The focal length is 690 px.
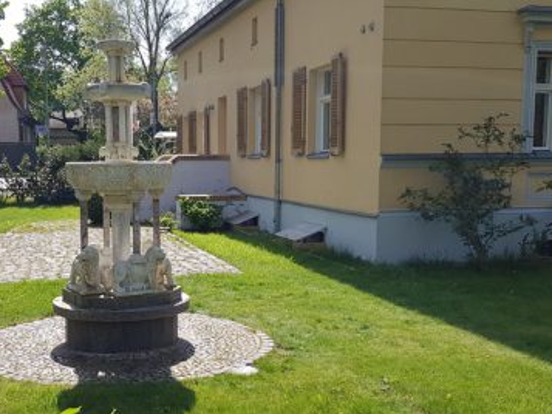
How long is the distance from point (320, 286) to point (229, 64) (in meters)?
10.6

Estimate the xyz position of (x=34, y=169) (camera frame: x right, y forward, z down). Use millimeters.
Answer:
(-8502, 23679, -1338)

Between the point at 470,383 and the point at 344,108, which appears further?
the point at 344,108

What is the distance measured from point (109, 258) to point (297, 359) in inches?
75.6

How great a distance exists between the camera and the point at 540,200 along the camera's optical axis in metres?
10.8

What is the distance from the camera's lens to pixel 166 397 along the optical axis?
182 inches

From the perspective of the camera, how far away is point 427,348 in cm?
601

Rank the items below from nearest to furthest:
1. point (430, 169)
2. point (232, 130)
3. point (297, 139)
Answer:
point (430, 169)
point (297, 139)
point (232, 130)

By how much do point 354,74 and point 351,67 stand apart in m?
0.19

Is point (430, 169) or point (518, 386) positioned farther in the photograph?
point (430, 169)

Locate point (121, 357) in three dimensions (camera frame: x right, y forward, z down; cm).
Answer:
(-125, 548, 122)

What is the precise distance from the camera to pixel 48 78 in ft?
190

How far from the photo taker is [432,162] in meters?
10.2

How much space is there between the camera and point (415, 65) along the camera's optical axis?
10.0 meters

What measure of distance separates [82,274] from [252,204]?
34.4 ft

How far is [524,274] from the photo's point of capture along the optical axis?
9.66m

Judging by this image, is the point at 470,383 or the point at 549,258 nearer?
the point at 470,383

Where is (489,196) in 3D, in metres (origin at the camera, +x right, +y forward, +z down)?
(2.85, 9.53, -0.14)

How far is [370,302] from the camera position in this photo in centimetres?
787

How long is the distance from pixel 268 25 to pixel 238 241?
4912mm

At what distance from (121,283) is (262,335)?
1.47 meters

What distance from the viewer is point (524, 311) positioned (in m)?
7.53

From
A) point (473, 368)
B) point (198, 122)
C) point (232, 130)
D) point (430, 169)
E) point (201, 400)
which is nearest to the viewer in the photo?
point (201, 400)
